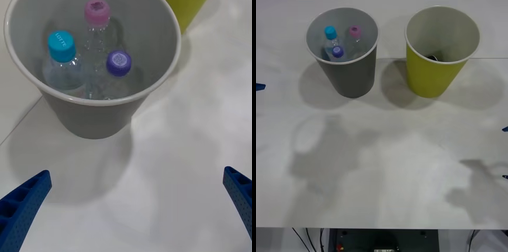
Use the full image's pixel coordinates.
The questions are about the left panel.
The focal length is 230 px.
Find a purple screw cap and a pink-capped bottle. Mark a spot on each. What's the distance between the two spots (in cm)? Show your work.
Purple screw cap: pixel (119, 63), depth ≈ 28.3 cm
Pink-capped bottle: pixel (97, 11), depth ≈ 29.5 cm
Gap across the image ≈ 7.5 cm
Depth gap = 29.5 − 28.3 = 1.2 cm
Total distance = √(gap across the image² + depth gap²) = √(7.5² + 1.2²) = 7.6 cm
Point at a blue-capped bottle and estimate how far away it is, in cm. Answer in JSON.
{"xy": [61, 46], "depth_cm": 27.3}
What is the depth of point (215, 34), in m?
0.62
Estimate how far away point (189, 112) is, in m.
0.51
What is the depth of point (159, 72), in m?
0.32
